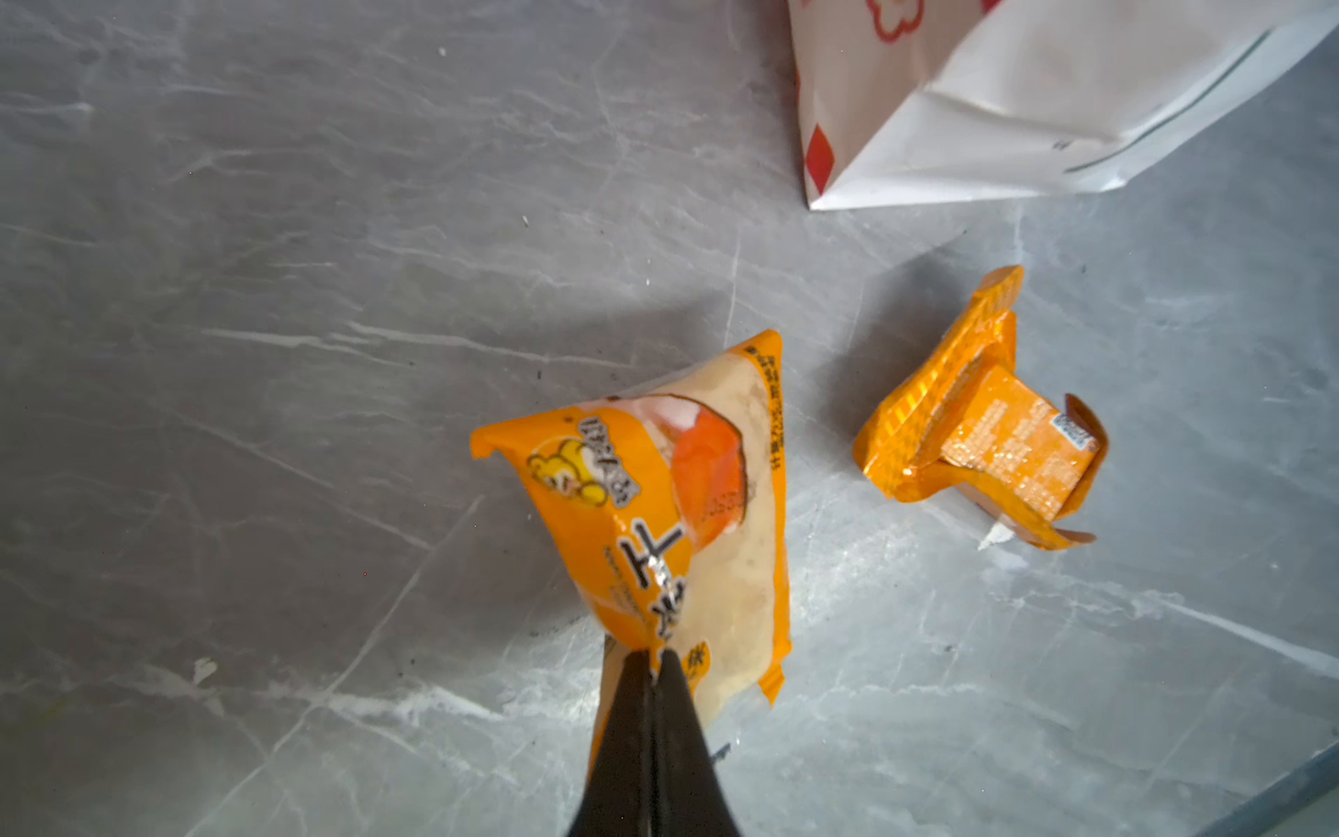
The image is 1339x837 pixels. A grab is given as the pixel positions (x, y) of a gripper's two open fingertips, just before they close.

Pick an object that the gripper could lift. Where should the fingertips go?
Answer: [[853, 539], [1067, 363]]

